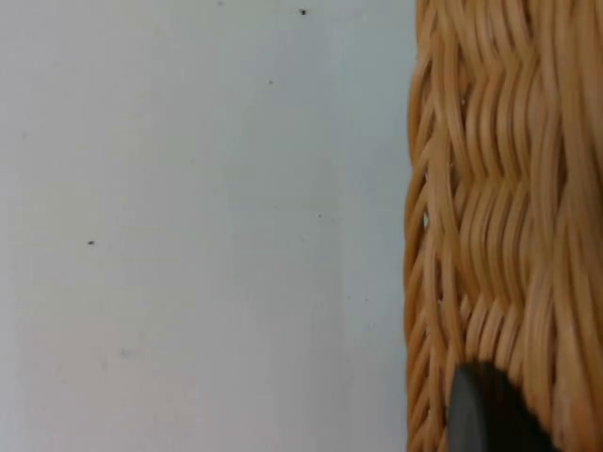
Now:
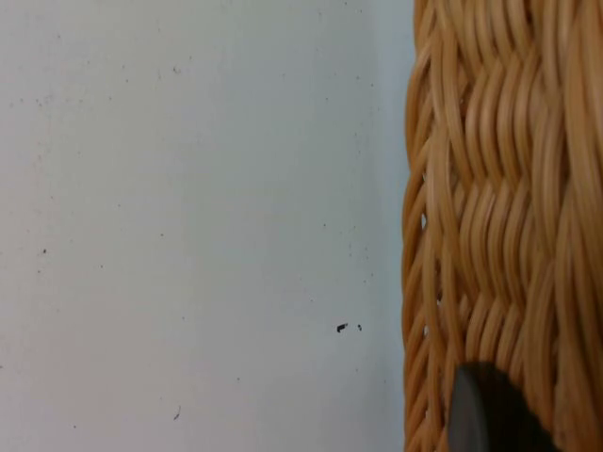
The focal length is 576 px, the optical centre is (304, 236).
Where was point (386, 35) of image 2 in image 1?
[395, 240]
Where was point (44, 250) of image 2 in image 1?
out of view
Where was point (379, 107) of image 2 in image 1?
[386, 330]
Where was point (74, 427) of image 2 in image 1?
out of view
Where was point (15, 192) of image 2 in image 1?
out of view
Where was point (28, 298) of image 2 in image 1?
out of view
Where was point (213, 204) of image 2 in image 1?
out of view
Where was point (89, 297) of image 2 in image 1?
out of view
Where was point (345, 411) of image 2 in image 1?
out of view
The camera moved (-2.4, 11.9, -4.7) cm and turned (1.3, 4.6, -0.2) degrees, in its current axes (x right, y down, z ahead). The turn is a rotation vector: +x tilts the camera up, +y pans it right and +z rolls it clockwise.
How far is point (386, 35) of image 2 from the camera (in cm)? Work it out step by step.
Same point in image 1: (395, 240)
Lens distortion: small
Without the rotation = (395, 240) rotated by (-1.3, -4.6, 0.2) degrees = (348, 253)
Parallax in y = 253 − 35 = 218 px
Pixels from centre = 253 − 236 = 17 px
Depth = (focal length × move down − pixels from centre × move ahead) ÷ parallax = (576 × 11.9 − 17 × (-4.7)) ÷ 218 = (6854.4 − (-79.9)) ÷ 218 = 6934.3 ÷ 218 = 31.8 cm
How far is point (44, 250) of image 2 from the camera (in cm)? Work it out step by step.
Same point in image 1: out of view, so can't triangulate
Depth by eye ≈ 21.3 cm
